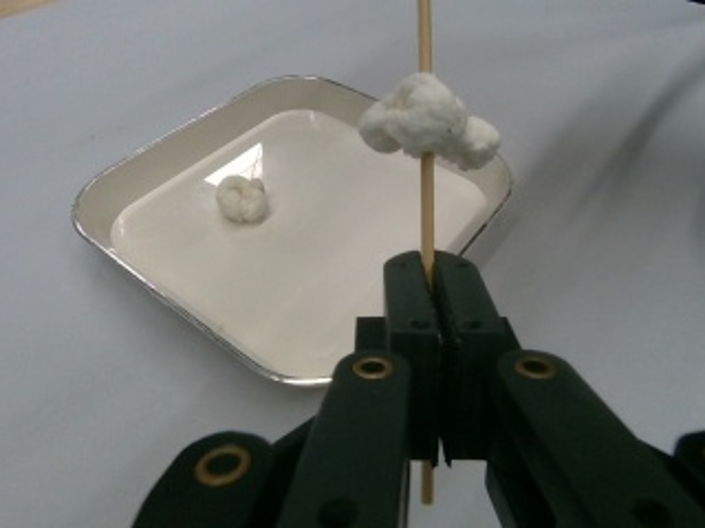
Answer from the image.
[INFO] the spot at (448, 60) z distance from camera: 0.323 m
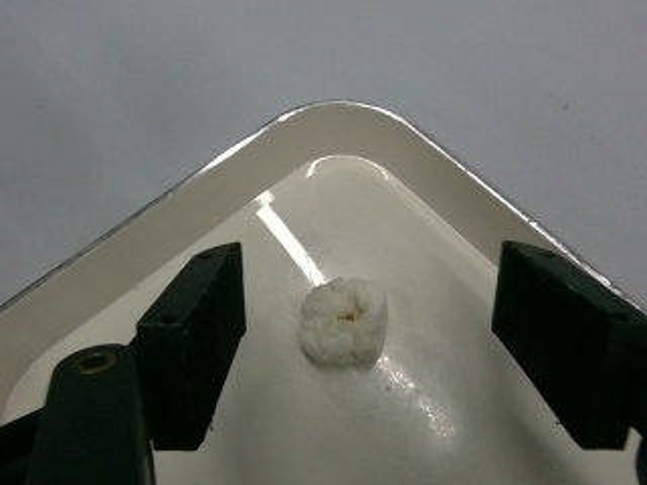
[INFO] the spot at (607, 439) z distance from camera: 0.068 m
